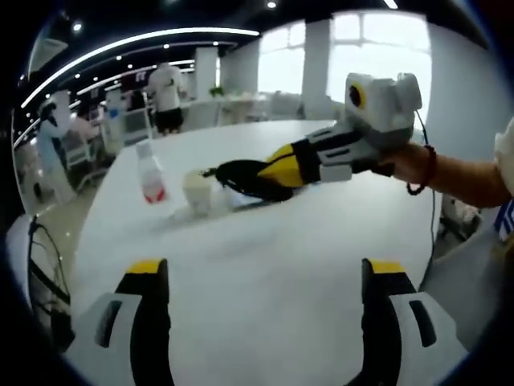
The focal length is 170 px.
Input: Between the capped bottle at pixel (x=148, y=170) and the white table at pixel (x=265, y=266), what's the distance?
Output: 0.253 meters.
Input: Tell me the actual length of the paper cup.
Output: 0.090 meters.
